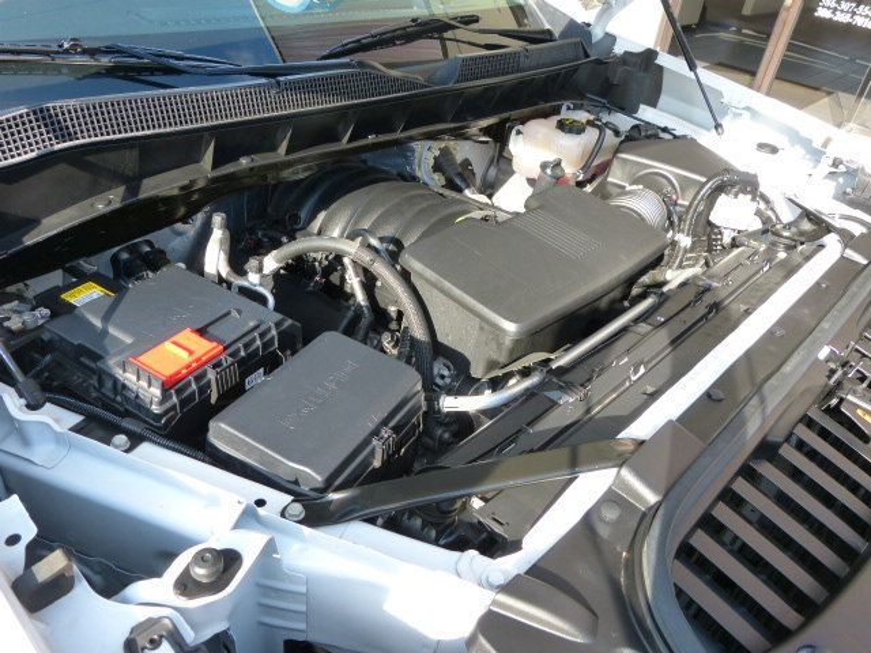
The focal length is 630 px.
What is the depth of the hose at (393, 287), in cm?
96.1
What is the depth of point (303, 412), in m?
0.818
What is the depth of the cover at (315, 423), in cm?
85.8
